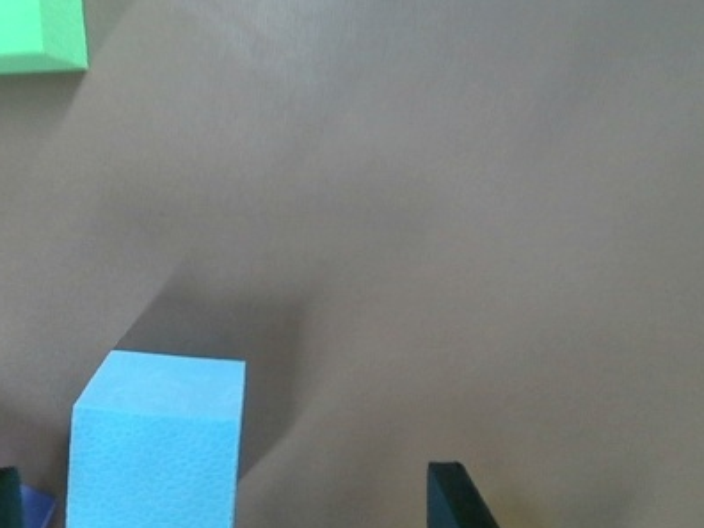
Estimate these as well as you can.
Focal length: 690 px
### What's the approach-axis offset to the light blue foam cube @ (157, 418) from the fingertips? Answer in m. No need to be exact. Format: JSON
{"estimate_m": 0.08}

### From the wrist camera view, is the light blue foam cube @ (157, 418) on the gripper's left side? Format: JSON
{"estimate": true}

